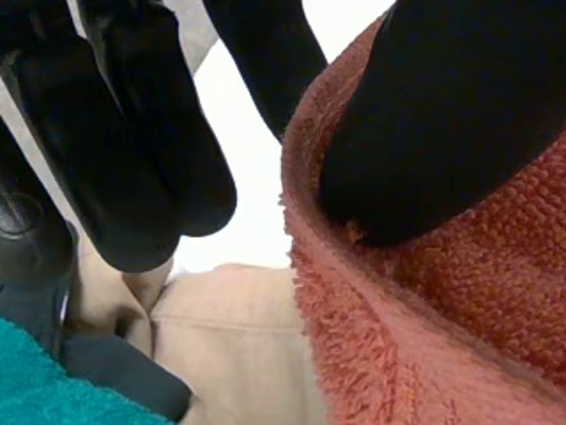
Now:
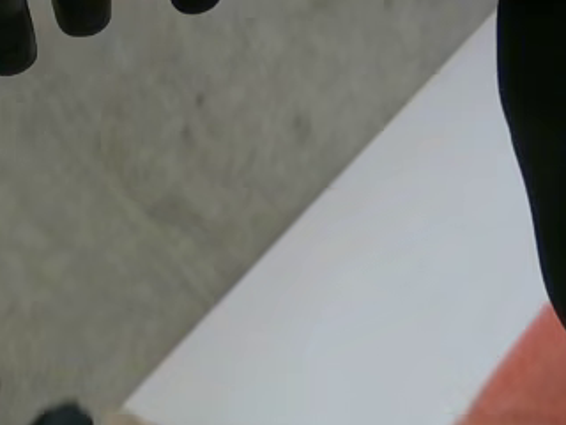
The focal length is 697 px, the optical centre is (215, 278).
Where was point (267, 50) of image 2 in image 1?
out of view
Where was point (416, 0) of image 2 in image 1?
out of view
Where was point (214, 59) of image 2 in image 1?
out of view
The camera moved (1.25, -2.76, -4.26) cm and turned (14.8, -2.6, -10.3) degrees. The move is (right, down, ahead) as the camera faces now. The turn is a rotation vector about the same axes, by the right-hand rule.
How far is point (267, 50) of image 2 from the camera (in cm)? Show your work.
In image 1: out of view, so can't triangulate
Estimated depth ≈ 75.8 cm
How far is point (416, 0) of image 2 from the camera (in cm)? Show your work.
In image 1: out of view, so can't triangulate
Estimated depth ≈ 83.9 cm
